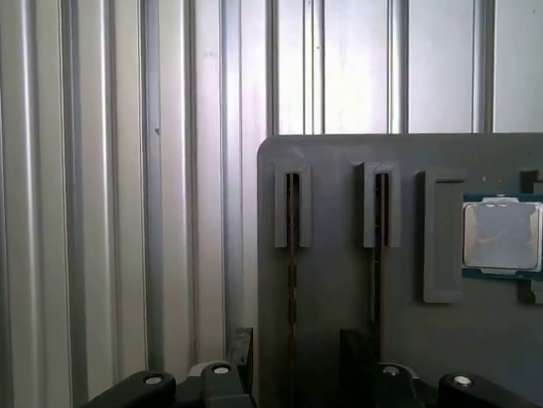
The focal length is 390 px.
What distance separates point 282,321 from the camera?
0.18m

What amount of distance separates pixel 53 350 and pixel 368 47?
0.700 feet

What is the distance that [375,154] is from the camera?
178 millimetres

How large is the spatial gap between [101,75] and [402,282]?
0.567 feet

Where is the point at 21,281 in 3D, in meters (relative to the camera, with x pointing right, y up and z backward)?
(-0.125, -0.039, -0.193)

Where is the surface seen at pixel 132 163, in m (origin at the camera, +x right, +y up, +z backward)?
(-0.067, 0.020, -0.190)

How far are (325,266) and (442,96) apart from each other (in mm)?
95

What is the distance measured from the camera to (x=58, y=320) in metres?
0.19

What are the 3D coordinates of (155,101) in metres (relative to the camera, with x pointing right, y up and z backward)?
(-0.056, 0.049, -0.190)

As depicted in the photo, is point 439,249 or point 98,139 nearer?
point 439,249

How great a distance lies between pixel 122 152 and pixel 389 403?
159 mm

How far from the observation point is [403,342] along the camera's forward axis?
7.02 inches

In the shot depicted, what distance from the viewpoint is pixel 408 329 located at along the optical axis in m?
0.18

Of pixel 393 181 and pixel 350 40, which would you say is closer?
pixel 393 181

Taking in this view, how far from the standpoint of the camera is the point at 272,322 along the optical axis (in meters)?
0.18

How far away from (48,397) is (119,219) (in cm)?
9.8

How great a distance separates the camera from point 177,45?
189 mm

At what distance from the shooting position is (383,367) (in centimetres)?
11.0

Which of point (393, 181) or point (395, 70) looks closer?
point (393, 181)

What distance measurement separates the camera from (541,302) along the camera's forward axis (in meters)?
0.16

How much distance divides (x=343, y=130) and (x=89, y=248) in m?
0.14
